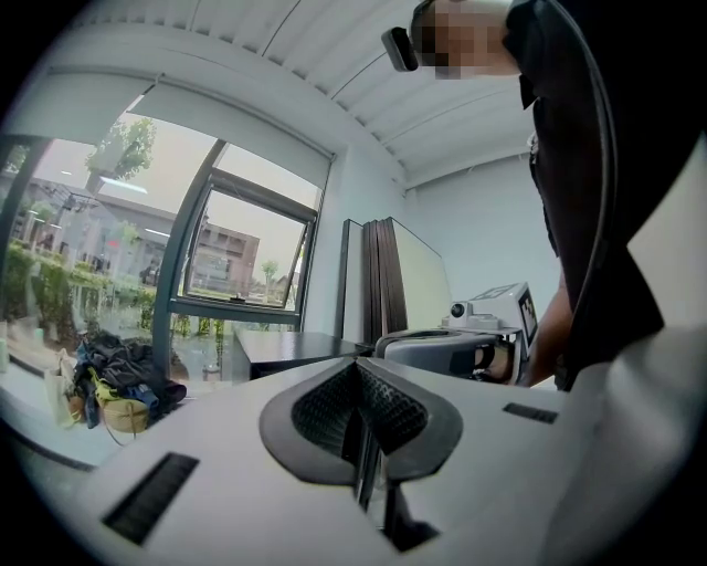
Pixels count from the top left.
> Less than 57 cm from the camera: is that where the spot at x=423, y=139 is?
nope
